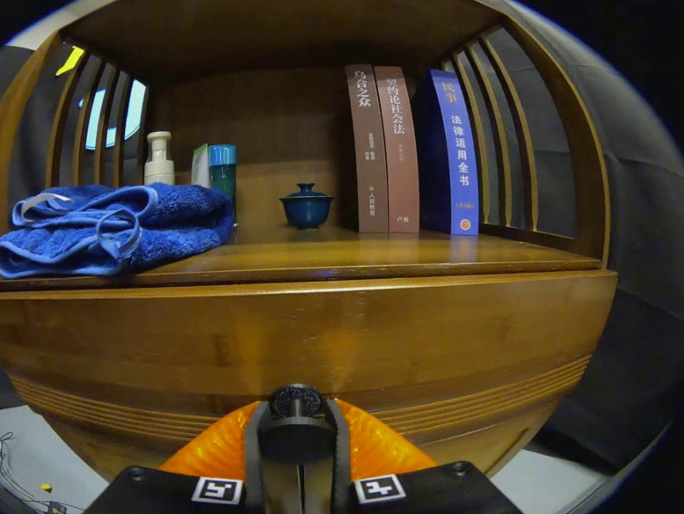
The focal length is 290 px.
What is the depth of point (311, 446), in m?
0.111
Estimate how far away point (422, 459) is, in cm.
8.2
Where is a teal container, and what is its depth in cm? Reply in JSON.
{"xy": [222, 167], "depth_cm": 33.8}
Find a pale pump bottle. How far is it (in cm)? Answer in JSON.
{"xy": [159, 158], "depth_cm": 32.9}
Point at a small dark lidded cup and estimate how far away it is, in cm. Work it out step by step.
Location: (307, 206)
Edges: (283, 206), (330, 206)
Apparent size = 330 - 283 = 47 px
True size ≈ 6.1 cm
Depth = focal length · true size / apparent size = 290 · 6.1 / 47 = 37.6 cm
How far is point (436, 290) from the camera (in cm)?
13.3
